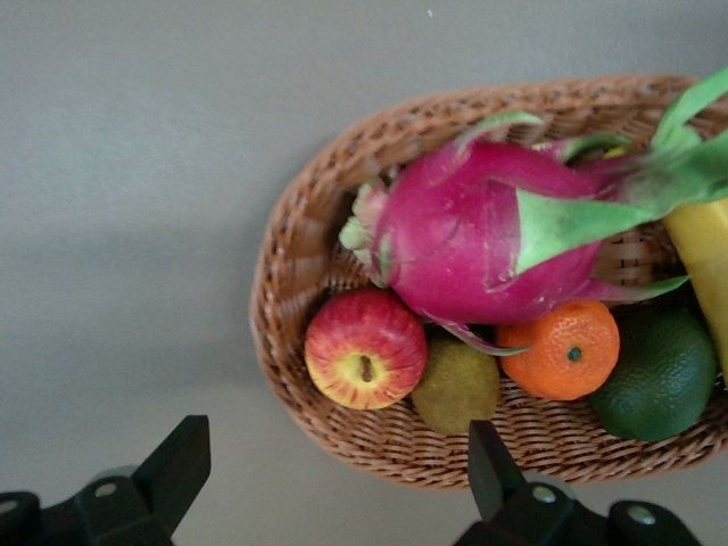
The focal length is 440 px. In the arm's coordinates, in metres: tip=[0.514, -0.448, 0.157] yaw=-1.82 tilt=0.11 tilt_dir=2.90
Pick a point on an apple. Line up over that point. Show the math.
Apple: pixel (365, 349)
Going straight down, the gripper lands at: (348, 359)
Offset right in the image ≈ 0.010 m
Offset up in the image ≈ 0.007 m
Image right, in the arm's axes = (cos(yaw), sin(yaw)) = (cos(-1.82), sin(-1.82)) = (-0.247, -0.969)
Image up, in the arm's axes = (-sin(yaw), cos(yaw)) = (0.969, -0.247)
Move = offset right × image right + offset up × image up = 0.010 × (-0.247, -0.969) + 0.007 × (0.969, -0.247) = (0.004, -0.011) m
Goal = tip + move = (0.514, -0.448) + (0.004, -0.011) = (0.518, -0.459) m
Length of the move = √(0.004² + (-0.011)²) = 0.012 m
Already lined up (within 0.02 m)? 0.012 < 0.02, so yes
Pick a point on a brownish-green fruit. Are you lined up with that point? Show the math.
Brownish-green fruit: pixel (653, 397)
Going straight down, the gripper lands at: (348, 359)
Offset right in the image ≈ 0.178 m
Offset up in the image ≈ -0.030 m
Image right, in the arm's axes = (cos(yaw), sin(yaw)) = (cos(-1.82), sin(-1.82)) = (-0.247, -0.969)
Image up, in the arm's axes = (-sin(yaw), cos(yaw)) = (0.969, -0.247)
Move = offset right × image right + offset up × image up = 0.178 × (-0.247, -0.969) + (-0.030) × (0.969, -0.247) = (-0.073, -0.165) m
Goal = tip + move = (0.514, -0.448) + (-0.073, -0.165) = (0.441, -0.613) m
Length of the move = √((-0.073)² + (-0.165)²) = 0.180 m
Lined up (within 0.02 m)? 0.180 ≥ 0.02, so no
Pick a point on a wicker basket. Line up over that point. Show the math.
Wicker basket: pixel (557, 438)
Going straight down, the gripper lands at: (348, 359)
Offset right in the image ≈ 0.141 m
Offset up in the image ≈ -0.078 m
Image right, in the arm's axes = (cos(yaw), sin(yaw)) = (cos(-1.82), sin(-1.82)) = (-0.247, -0.969)
Image up, in the arm's axes = (-sin(yaw), cos(yaw)) = (0.969, -0.247)
Move = offset right × image right + offset up × image up = 0.141 × (-0.247, -0.969) + (-0.078) × (0.969, -0.247) = (-0.110, -0.117) m
Goal = tip + move = (0.514, -0.448) + (-0.110, -0.117) = (0.404, -0.565) m
Length of the move = √((-0.110)² + (-0.117)²) = 0.161 m
Already lined up (within 0.02 m)? 0.161 ≥ 0.02, so no
